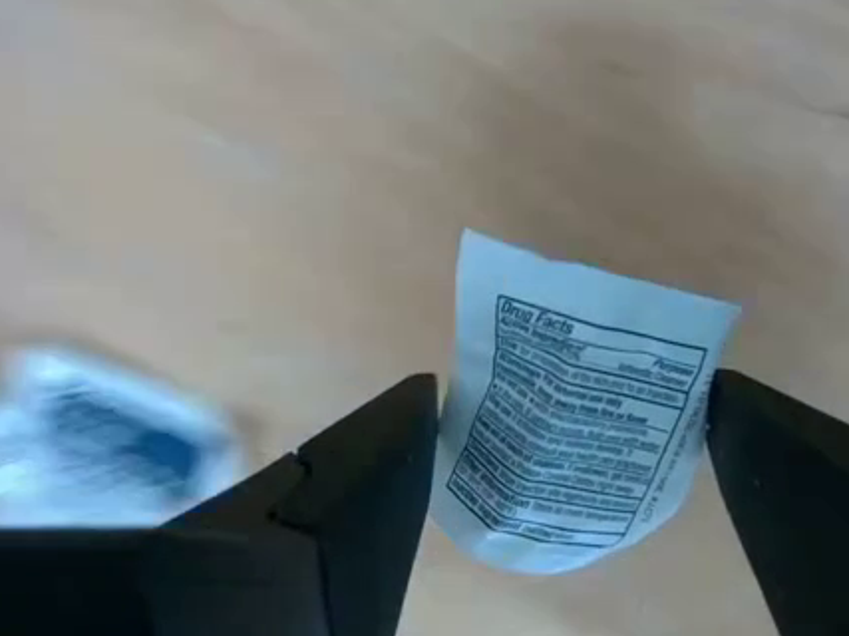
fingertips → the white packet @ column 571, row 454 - 0.4 inches
